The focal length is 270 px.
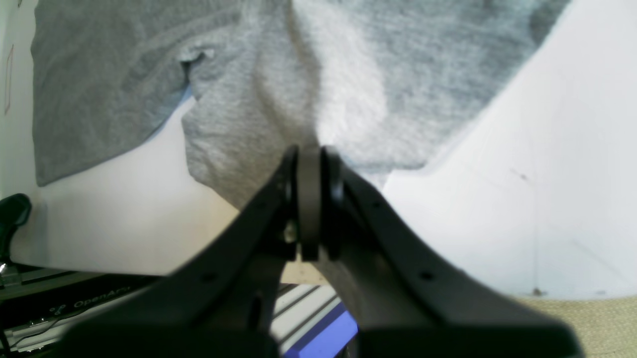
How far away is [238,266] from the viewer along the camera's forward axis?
61 millimetres

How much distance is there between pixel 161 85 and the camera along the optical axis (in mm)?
213

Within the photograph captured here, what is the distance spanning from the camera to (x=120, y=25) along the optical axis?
0.254 m

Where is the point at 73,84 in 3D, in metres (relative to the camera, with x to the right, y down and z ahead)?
(-0.294, -0.113, 0.320)

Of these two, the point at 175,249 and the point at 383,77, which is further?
the point at 175,249

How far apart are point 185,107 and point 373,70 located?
0.156 m

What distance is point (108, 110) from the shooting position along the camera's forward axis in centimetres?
27.2

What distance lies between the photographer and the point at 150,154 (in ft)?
0.781

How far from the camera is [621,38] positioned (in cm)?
8.6

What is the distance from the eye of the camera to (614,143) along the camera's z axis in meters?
0.088

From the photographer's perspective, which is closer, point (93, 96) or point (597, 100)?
point (597, 100)

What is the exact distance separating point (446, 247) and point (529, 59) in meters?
0.080

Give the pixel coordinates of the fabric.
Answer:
(309, 80)

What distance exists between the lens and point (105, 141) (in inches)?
11.08

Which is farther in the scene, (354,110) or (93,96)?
(93,96)

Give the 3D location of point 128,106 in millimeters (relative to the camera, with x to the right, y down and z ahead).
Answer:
(-177, -67, 250)

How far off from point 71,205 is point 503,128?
46.3 cm

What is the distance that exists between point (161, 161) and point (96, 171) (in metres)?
0.136
